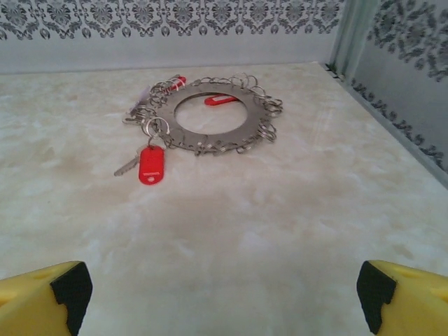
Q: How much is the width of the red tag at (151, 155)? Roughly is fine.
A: About 2 cm.
